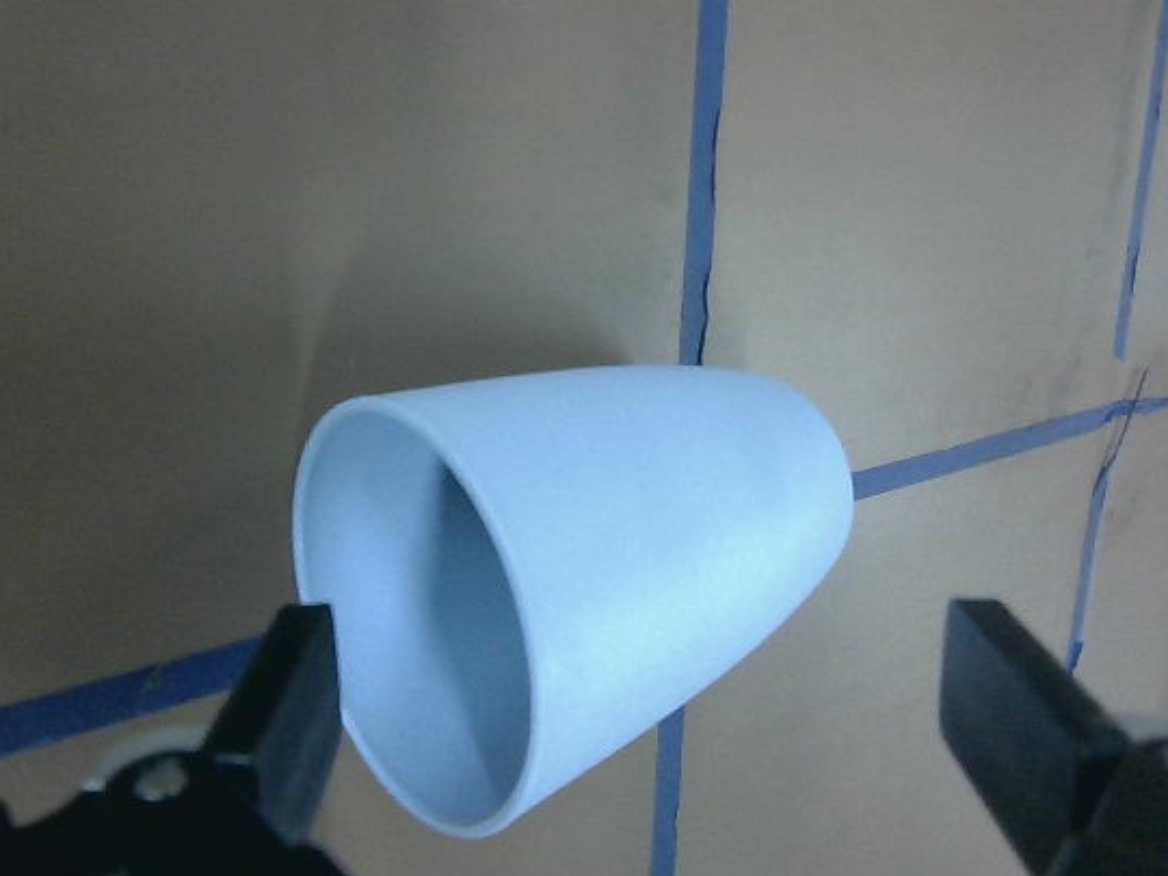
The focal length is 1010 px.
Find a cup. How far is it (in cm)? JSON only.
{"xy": [543, 554], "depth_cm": 15.6}
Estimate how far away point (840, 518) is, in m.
0.224
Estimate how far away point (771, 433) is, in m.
0.209
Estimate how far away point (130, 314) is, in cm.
18.3
